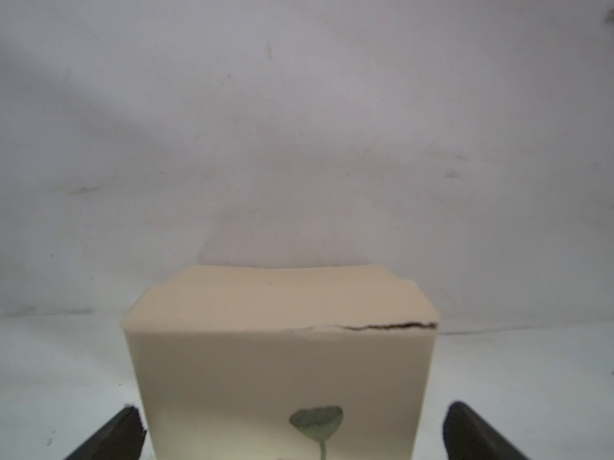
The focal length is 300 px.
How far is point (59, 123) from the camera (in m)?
0.126
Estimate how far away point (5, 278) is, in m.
0.135
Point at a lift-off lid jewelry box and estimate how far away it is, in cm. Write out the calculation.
Pixel: (278, 373)
Opposite edges: (141, 399), (423, 399)
Size in pixels = 423 - 141 = 282 px
Real size ≈ 8.2 cm
Distance from the camera = focal length * real size / size in pixels = 300 * 8.2 / 282 = 8.7 cm
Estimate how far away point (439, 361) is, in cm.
14.1
